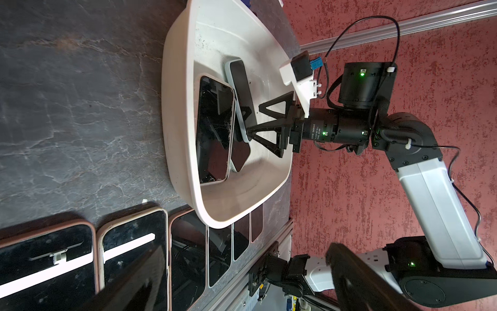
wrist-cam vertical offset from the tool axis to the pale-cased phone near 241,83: 47 millimetres up.
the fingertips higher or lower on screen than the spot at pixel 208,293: Higher.
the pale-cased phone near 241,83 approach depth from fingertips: 314 millimetres.
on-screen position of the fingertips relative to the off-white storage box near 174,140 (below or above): Below.
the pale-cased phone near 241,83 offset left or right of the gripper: 11 millimetres to the left.
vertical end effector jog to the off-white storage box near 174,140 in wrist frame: 15 millimetres up.
